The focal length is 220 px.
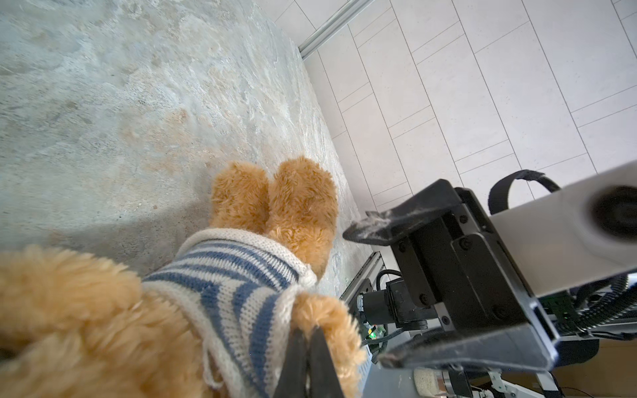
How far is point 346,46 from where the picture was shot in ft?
2.479

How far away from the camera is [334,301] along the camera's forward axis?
0.099 metres

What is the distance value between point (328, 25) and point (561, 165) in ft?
2.518

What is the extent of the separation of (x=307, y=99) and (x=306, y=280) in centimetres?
62.5

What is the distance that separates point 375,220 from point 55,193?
22.0 centimetres

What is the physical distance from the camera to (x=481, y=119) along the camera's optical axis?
24.42 inches

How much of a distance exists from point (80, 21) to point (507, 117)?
84.6 cm

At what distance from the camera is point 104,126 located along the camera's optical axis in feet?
0.640

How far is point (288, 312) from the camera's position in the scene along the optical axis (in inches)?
3.59

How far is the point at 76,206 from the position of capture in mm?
163

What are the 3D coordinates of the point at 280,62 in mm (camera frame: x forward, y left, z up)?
(580, 70, 365)

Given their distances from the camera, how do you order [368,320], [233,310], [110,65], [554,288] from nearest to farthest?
[233,310]
[554,288]
[110,65]
[368,320]

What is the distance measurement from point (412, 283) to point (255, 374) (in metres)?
0.130

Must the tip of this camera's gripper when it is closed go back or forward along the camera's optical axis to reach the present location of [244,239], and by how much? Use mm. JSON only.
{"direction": "forward", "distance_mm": 52}

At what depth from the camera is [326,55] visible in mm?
788

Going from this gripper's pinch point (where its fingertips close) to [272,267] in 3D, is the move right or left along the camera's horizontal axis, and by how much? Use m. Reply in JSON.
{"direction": "left", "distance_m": 0.021}

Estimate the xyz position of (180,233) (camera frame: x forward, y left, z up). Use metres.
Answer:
(0.220, 0.126, -0.020)

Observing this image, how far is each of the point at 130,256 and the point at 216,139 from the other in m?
0.175

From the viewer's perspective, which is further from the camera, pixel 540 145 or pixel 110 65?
pixel 540 145

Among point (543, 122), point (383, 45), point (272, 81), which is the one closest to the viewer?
point (272, 81)

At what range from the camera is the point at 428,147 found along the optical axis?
2.244 feet

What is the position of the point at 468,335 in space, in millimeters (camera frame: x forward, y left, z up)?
(112, -81, -58)

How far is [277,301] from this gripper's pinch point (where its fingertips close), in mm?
19

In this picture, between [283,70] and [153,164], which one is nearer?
[153,164]

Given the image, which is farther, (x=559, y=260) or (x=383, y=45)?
(x=383, y=45)

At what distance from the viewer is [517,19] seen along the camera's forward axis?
0.566 meters

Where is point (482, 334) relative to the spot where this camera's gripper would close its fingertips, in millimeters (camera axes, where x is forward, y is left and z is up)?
(17, -89, -6)
